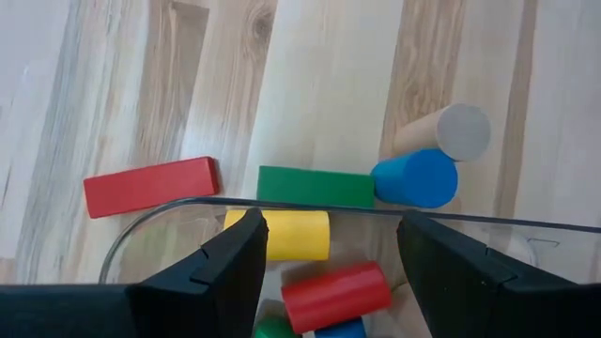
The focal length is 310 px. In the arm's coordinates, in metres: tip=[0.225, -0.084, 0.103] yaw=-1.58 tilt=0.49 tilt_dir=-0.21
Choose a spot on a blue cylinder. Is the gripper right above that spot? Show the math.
Blue cylinder: at (415, 178)
Going straight down, the gripper lands at: (309, 220)
Gap right in the picture ~ 0.048 m
Gap up in the picture ~ 0.020 m
Picture right, in the arm's axes = (cos(yaw), sin(yaw)) = (cos(-1.58), sin(-1.58)) = (-0.009, -1.000)
Picture up, in the arm's axes = (-sin(yaw), cos(yaw)) = (1.000, -0.009)
Move = gap right * picture right + gap up * picture up = 0.048 * (-0.009, -1.000) + 0.020 * (1.000, -0.009) = (0.020, -0.048) m
Target = tip + move = (0.225, -0.084) + (0.020, -0.048) = (0.245, -0.132) m
Length of the move = sqrt(0.020**2 + (-0.048)**2) = 0.052 m
Lined up (within 0.02 m)? 0.052 >= 0.02, so no
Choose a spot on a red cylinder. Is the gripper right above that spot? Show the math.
Red cylinder: at (335, 293)
Going straight down, the gripper lands at: (309, 220)
Gap right in the picture ~ 0.015 m
Gap up in the picture ~ -0.042 m
Picture right, in the arm's axes = (cos(yaw), sin(yaw)) = (cos(-1.58), sin(-1.58)) = (-0.009, -1.000)
Picture up, in the arm's axes = (-sin(yaw), cos(yaw)) = (1.000, -0.009)
Move = gap right * picture right + gap up * picture up = 0.015 * (-0.009, -1.000) + (-0.042) * (1.000, -0.009) = (-0.042, -0.015) m
Target = tip + move = (0.225, -0.084) + (-0.042, -0.015) = (0.183, -0.099) m
Length of the move = sqrt((-0.042)**2 + (-0.015)**2) = 0.045 m
Lined up (within 0.02 m)? 0.045 >= 0.02, so no
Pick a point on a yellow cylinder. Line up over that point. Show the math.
Yellow cylinder: at (285, 234)
Going straight down, the gripper lands at: (309, 220)
Gap right in the picture ~ -0.014 m
Gap up in the picture ~ -0.008 m
Picture right, in the arm's axes = (cos(yaw), sin(yaw)) = (cos(-1.58), sin(-1.58)) = (-0.009, -1.000)
Picture up, in the arm's axes = (-sin(yaw), cos(yaw)) = (1.000, -0.009)
Move = gap right * picture right + gap up * picture up = -0.014 * (-0.009, -1.000) + (-0.008) * (1.000, -0.009) = (-0.008, 0.014) m
Target = tip + move = (0.225, -0.084) + (-0.008, 0.014) = (0.217, -0.070) m
Length of the move = sqrt((-0.008)**2 + 0.014**2) = 0.016 m
Lined up to begin with (within 0.02 m)? 0.016 < 0.02, so yes
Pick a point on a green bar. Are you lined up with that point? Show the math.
Green bar: at (315, 186)
Going straight down, the gripper lands at: (309, 220)
Gap right in the picture ~ 0.005 m
Gap up in the picture ~ 0.021 m
Picture right, in the arm's axes = (cos(yaw), sin(yaw)) = (cos(-1.58), sin(-1.58)) = (-0.009, -1.000)
Picture up, in the arm's axes = (-sin(yaw), cos(yaw)) = (1.000, -0.009)
Move = gap right * picture right + gap up * picture up = 0.005 * (-0.009, -1.000) + 0.021 * (1.000, -0.009) = (0.021, -0.005) m
Target = tip + move = (0.225, -0.084) + (0.021, -0.005) = (0.246, -0.089) m
Length of the move = sqrt(0.021**2 + (-0.005)**2) = 0.022 m
Lined up (within 0.02 m)? 0.022 >= 0.02, so no
